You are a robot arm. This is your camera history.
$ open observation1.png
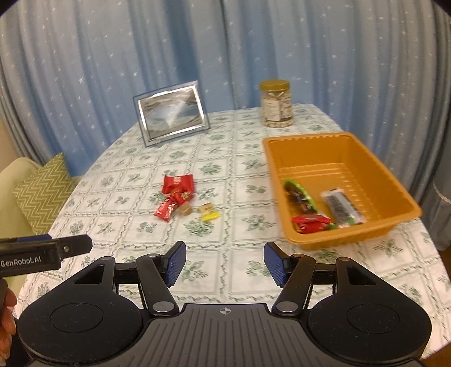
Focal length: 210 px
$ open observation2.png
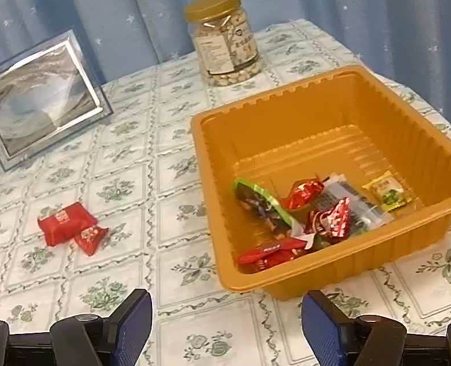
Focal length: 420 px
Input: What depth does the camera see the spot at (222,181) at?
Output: 16.4 inches
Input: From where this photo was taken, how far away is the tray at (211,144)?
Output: 18.6 inches
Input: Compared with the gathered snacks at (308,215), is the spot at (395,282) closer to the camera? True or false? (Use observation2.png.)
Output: true
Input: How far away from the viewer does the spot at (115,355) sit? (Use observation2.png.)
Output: 3.5 inches
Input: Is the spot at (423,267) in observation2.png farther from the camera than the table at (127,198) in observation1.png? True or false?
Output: false
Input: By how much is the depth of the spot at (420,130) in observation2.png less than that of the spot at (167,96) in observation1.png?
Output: 9.6 inches
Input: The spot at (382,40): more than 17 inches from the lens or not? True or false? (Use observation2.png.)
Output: true
